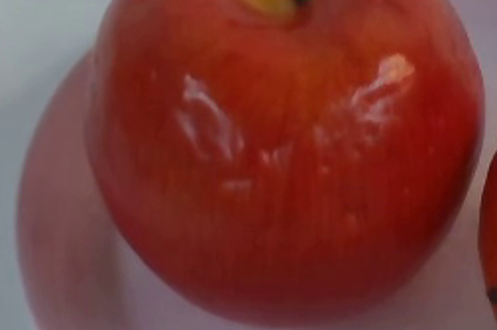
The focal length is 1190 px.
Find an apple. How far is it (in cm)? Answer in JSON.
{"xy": [283, 109], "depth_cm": 20.6}
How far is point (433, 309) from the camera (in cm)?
25.3
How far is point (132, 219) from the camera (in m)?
0.227
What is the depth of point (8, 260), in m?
0.263
